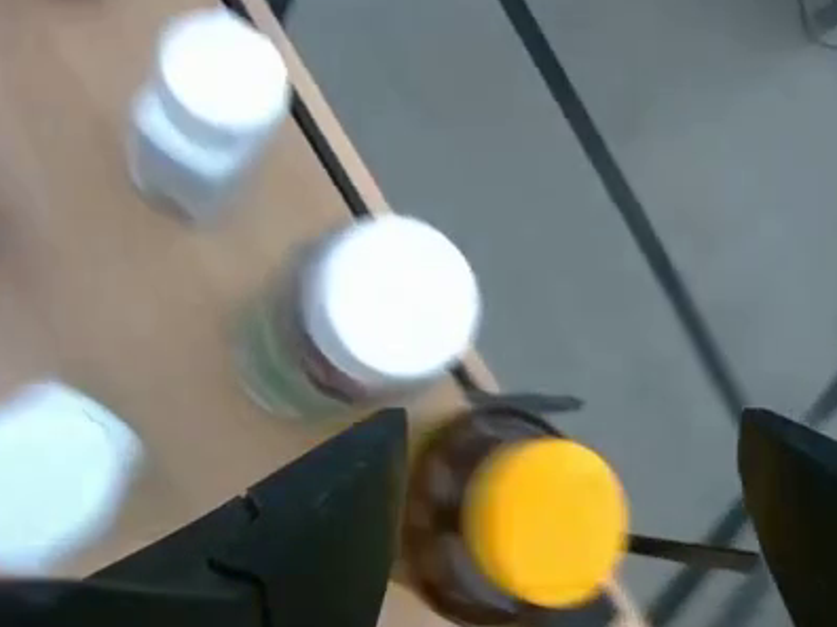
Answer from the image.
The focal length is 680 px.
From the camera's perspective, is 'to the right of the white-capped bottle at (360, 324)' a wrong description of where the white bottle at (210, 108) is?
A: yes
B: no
A
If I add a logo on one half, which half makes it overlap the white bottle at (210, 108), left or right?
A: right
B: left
B
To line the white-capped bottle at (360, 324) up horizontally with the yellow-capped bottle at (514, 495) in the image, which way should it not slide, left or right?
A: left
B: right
A
